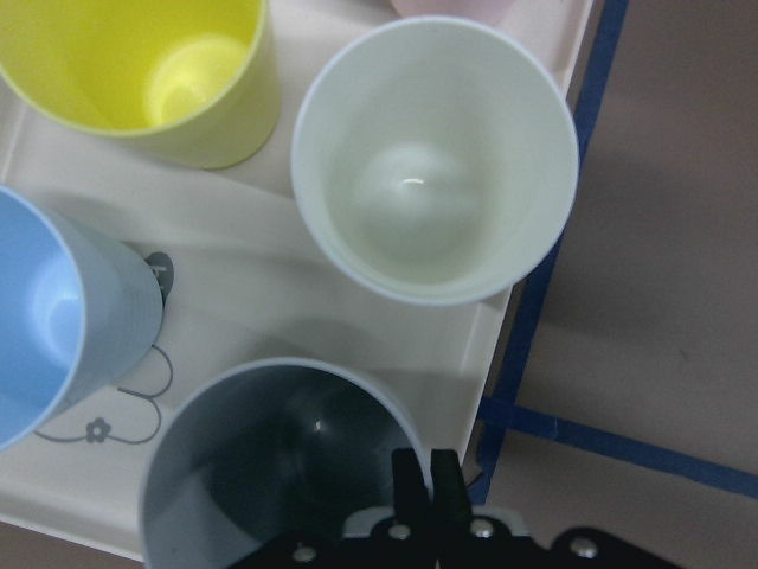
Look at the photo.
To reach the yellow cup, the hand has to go left.
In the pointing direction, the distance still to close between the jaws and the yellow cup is 78 millimetres.
